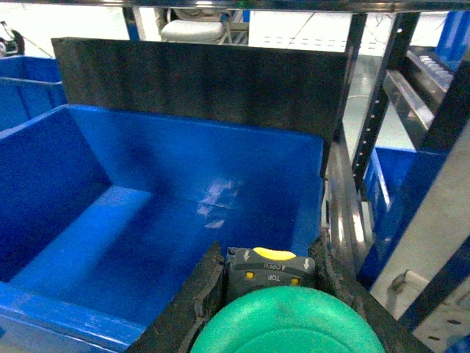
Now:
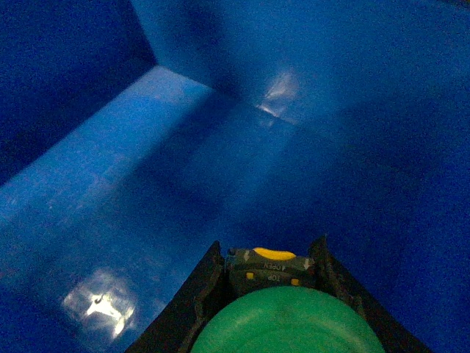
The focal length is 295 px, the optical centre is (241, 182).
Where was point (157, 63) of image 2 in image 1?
[112, 184]
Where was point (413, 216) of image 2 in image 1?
[288, 241]
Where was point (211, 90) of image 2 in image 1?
[151, 194]
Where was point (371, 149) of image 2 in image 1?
[258, 208]
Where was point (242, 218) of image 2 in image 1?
[182, 266]
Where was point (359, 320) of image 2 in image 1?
on the gripper
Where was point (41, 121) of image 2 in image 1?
[30, 236]
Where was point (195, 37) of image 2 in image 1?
[137, 162]
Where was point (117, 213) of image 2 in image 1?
[95, 283]
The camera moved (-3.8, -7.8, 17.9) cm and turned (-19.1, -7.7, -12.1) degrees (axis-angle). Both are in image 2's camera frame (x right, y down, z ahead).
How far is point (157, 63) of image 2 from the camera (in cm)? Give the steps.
Match in image 1: (112, 184)
Lens distortion: small
With the camera's turn undone = (112, 184) rotated by (19.1, 7.7, 12.1) degrees = (163, 61)
Parallax in x = 163 - 157 = 6 px, too small to triangulate
Depth ≈ 43.2 cm
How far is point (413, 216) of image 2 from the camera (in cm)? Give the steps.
Match in image 1: (288, 241)
Lens distortion: small
With the camera's turn undone = (288, 241) rotated by (19.1, 7.7, 12.1) degrees = (325, 155)
Parallax in x = 325 - 413 = -88 px
Pixels from centre = 325 - 241 = 84 px
Depth = (focal length × move right - pixels from centre × move ahead) / parallax = (295 × (-3.8) - 84 × 17.9) / (-88) = (-1121 - 1503.6) / (-88) = -2624.6 / (-88) = 29.8 cm
